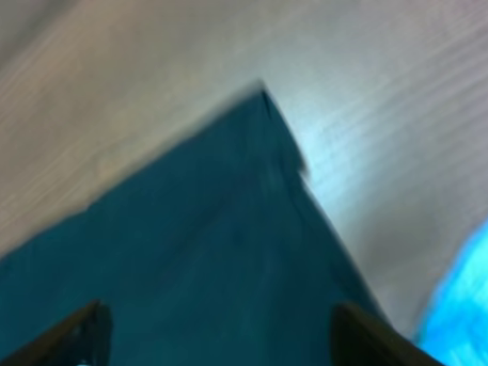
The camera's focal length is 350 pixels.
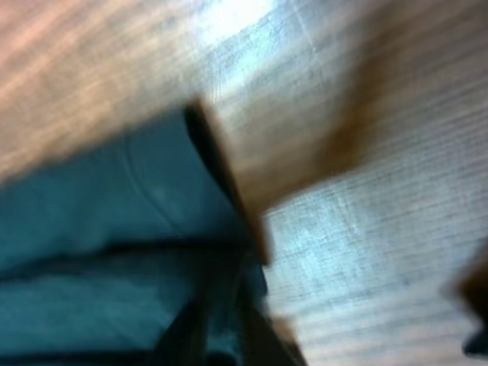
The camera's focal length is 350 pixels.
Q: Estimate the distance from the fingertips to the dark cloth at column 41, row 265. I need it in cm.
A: 9.4 cm
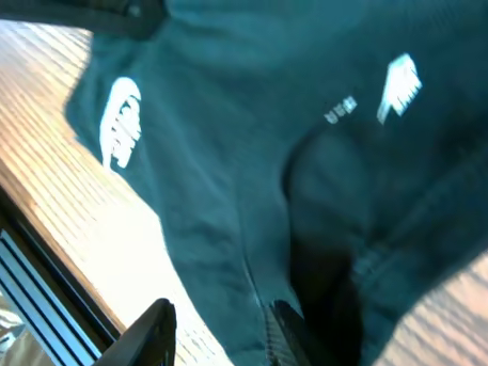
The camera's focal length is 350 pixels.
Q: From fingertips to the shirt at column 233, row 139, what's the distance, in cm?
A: 8.7 cm
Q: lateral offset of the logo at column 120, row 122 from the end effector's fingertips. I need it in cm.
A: left 5.4 cm
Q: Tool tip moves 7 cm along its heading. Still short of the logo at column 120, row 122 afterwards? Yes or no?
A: yes
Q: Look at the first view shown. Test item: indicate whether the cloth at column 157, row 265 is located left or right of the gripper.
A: left
